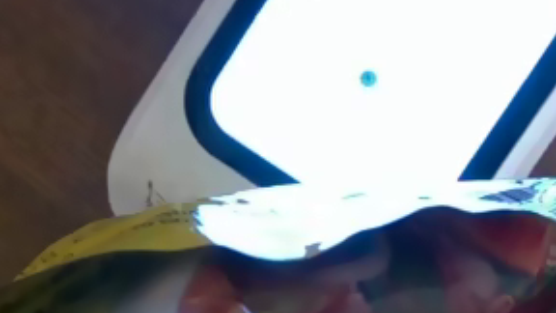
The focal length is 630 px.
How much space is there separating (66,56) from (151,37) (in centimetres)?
3.1

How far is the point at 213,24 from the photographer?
5.98 inches

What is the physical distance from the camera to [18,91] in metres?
0.215

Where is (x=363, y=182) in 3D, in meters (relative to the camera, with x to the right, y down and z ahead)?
(0.020, 0.006, 0.149)

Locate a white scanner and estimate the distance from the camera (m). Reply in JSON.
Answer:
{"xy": [394, 26], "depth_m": 0.150}

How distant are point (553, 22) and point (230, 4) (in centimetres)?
7.6

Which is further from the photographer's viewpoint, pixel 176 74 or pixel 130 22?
pixel 130 22

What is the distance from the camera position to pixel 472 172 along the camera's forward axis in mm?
149

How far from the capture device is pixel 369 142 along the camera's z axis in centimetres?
14.9

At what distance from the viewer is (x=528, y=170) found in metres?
0.150

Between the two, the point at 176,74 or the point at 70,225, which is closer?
the point at 176,74

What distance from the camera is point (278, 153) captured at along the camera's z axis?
15.0 centimetres

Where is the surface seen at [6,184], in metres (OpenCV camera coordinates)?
(-0.091, 0.009, 0.205)

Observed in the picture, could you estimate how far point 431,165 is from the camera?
149mm

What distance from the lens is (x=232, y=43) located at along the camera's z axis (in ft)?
0.496

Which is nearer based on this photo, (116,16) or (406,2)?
(406,2)

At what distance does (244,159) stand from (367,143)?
29mm
